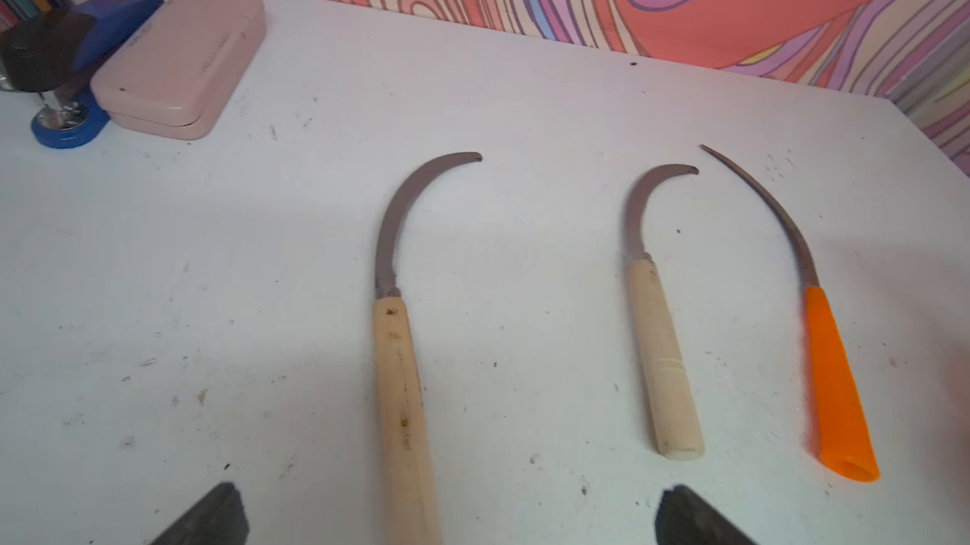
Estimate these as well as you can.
Input: From the camera's view, the orange handle at (846, 450) is on which side of the dark blade at (424, 175): right or left? Format: JSON
Output: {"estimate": "right"}
Input: If the goal is to get the pink case at (164, 86) farther from the photo's vertical midline, should I tap its left or right side? Format: JSON
Output: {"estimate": "right"}
Input: If I crop a thin strip at a time from the left side, which of the dark blade at (424, 175) or the orange handle at (846, 450) stays in the picture longer? Format: JSON
Output: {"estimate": "the orange handle"}
Input: Suppose the image is rotated 180 degrees. Which of the dark blade at (424, 175) or the orange handle at (846, 450) would end up nearer the bottom edge? Format: JSON
Output: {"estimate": "the dark blade"}
